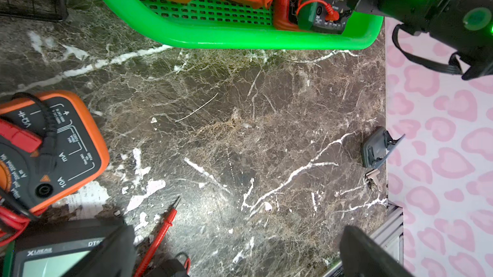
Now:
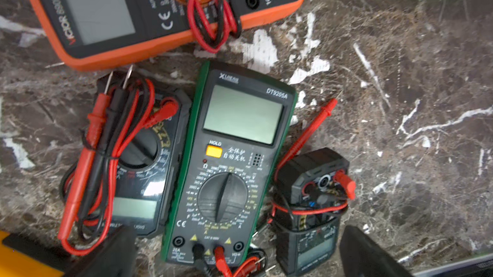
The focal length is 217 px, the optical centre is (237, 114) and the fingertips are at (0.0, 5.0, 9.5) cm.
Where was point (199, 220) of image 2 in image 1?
out of view
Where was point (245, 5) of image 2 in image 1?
[36, 196]
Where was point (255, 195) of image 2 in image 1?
out of view
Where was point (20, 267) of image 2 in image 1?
out of view
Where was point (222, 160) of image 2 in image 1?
out of view
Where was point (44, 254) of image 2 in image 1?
out of view
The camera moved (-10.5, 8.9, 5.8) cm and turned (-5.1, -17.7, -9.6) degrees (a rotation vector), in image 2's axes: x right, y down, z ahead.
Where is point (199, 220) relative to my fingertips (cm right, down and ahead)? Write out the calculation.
Same point in image 1: out of view, so can't triangulate
Estimated depth ≈ 18.3 cm
Right of the camera ≈ -3.2 cm
Down from the camera ≈ 8.4 cm
From the fingertips = (right, down, depth) - fingertips = (-3.2, 8.4, 18.3) - (0.0, 5.0, 9.5) = (-3.2, 3.4, 8.8) cm
Between the fingers? no
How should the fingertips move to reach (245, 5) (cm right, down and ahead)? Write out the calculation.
Same point in image 1: (36, 196)
Lens distortion: small, but non-square pixels can throw off triangulation
Estimated depth ≈ 14.5 cm
Right of the camera ≈ 0.5 cm
Down from the camera ≈ -6.9 cm
From the fingertips = (right, down, depth) - fingertips = (0.5, -6.9, 14.5) - (0.0, 5.0, 9.5) = (0.5, -11.9, 5.0) cm
Between the fingers? no
